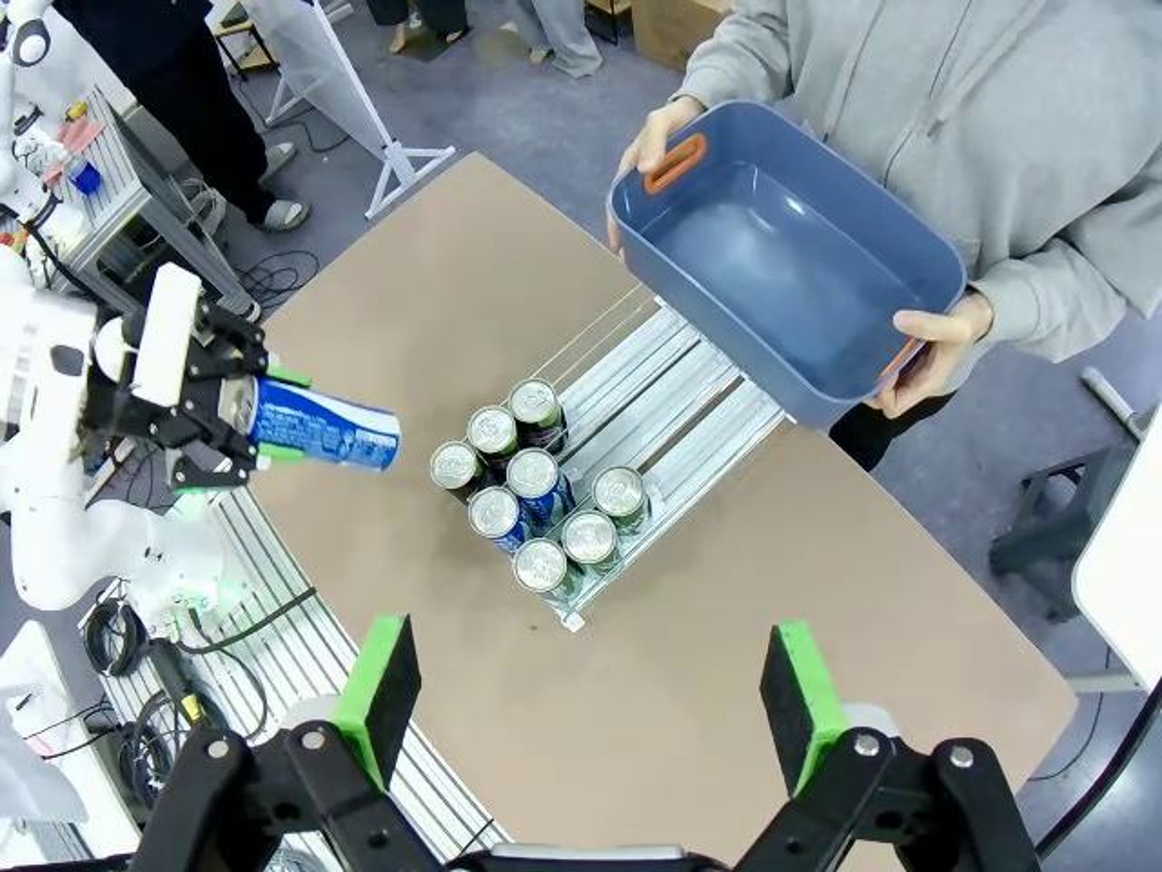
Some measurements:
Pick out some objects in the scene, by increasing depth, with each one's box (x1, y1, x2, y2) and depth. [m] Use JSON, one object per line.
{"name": "green can", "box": [514, 538, 585, 603], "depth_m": 0.611}
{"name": "green can", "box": [561, 510, 621, 576], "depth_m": 0.613}
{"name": "green can", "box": [592, 467, 652, 536], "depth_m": 0.625}
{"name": "black can", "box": [430, 441, 488, 505], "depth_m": 0.672}
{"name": "black can", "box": [467, 405, 519, 483], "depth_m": 0.680}
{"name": "black can", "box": [508, 378, 566, 454], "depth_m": 0.681}
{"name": "black stool", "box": [990, 447, 1133, 614], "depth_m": 1.316}
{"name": "white sign stand", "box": [243, 0, 454, 220], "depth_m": 1.769}
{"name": "white slipper", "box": [260, 200, 310, 233], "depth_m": 2.051}
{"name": "white slipper", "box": [258, 142, 298, 185], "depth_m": 2.236}

